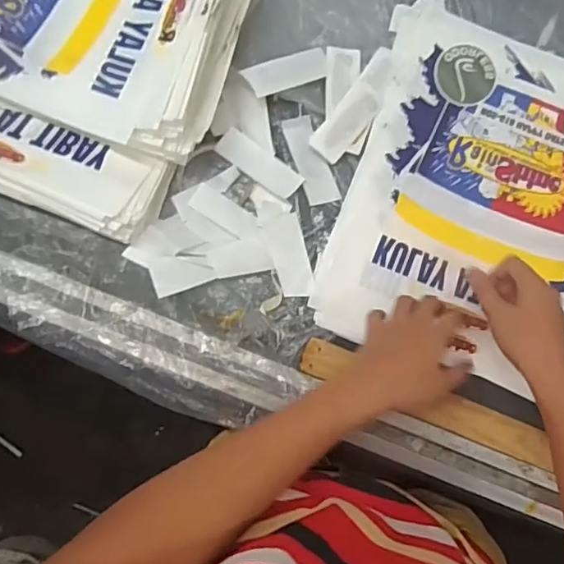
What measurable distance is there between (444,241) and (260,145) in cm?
23.7

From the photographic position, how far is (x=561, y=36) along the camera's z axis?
63.8 centimetres

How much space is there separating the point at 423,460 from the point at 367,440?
0.216 ft

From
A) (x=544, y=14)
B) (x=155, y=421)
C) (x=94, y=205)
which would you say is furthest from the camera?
(x=155, y=421)

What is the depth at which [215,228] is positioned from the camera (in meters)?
0.613

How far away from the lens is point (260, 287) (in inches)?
24.82

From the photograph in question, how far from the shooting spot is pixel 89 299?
0.604m

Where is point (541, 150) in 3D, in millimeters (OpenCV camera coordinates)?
(307, -156, 623)

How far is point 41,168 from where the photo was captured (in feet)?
1.925

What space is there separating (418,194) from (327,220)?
0.109 meters

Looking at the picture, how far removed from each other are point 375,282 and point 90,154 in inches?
13.28

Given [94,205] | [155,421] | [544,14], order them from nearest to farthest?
[94,205] < [544,14] < [155,421]

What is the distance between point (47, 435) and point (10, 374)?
6.98 inches

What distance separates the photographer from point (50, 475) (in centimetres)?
144.9

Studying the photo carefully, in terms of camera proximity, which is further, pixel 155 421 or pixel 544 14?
pixel 155 421

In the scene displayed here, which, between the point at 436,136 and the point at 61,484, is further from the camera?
the point at 61,484

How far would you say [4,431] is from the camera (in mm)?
1416

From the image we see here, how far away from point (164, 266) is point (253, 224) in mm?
105

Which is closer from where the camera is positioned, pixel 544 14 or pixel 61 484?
pixel 544 14

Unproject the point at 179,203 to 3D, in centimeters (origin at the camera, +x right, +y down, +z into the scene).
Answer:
(-10.9, -8.8, 61.8)

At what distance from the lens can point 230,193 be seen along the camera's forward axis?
25.07 inches

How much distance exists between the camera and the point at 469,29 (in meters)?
0.636

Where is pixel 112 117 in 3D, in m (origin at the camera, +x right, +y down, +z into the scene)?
(-0.168, -0.167, 0.571)
